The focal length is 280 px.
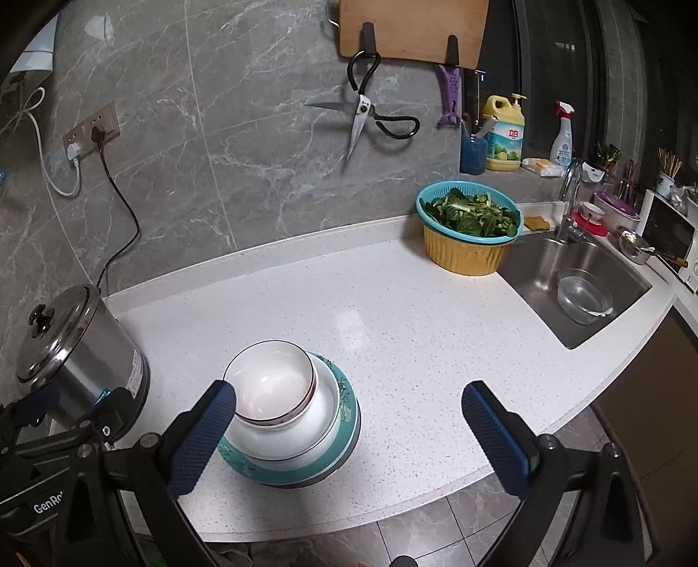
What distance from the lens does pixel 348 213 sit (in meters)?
0.664

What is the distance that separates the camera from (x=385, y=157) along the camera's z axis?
60.0cm

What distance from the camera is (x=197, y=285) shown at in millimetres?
637

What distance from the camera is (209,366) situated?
0.445 metres

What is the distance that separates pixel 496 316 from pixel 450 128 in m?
0.476

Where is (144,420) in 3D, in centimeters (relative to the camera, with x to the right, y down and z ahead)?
(-37.3, 23.9, 34.5)

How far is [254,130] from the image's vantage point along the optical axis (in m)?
0.484

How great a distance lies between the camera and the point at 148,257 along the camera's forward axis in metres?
0.554

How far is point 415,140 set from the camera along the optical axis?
0.590m

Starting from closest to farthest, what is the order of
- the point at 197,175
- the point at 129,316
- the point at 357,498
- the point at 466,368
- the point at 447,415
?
the point at 357,498
the point at 447,415
the point at 466,368
the point at 197,175
the point at 129,316

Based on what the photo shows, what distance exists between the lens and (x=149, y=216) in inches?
19.75

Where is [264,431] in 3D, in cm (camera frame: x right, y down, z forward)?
(-10.4, 18.0, 28.9)

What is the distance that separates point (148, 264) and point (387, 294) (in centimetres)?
59.9

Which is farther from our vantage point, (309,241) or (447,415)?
(309,241)

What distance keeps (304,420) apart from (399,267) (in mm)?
432

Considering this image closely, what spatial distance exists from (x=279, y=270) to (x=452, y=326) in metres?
0.422

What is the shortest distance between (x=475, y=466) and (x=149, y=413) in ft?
1.790

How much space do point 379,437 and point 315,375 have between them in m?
0.135

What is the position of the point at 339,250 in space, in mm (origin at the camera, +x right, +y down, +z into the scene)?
(-24, -85, 704)

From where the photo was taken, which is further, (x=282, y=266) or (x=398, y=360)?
(x=282, y=266)

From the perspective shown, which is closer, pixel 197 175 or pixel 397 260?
pixel 197 175

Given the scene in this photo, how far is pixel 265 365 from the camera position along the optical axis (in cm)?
34.6

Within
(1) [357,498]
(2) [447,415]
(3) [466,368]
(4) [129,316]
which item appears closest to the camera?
(1) [357,498]
